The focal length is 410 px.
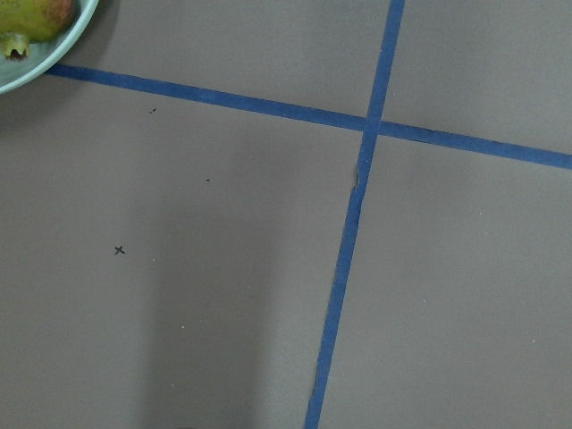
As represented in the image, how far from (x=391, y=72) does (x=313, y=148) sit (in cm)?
7.7

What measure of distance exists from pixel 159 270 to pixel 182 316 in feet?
0.13

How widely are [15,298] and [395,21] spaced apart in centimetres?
34.9

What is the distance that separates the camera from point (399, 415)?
11.96 inches

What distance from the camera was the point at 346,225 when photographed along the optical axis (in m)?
0.30

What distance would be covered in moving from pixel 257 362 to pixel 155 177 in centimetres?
15.7

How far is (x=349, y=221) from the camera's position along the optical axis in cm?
30.0

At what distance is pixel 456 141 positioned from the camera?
0.29 m

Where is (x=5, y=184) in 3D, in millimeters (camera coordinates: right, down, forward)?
(-213, -22, 313)

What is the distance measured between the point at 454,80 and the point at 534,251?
134 mm

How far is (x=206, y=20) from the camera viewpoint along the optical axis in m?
0.30

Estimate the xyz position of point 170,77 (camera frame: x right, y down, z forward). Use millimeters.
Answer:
(-85, -99, 302)

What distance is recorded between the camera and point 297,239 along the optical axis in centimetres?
30.3

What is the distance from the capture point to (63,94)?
307 mm

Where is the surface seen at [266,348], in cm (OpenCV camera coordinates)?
(-1.5, 10.0, 30.7)

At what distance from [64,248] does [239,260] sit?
134 mm

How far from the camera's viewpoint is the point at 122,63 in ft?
1.00

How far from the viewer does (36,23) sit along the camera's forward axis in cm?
25.8
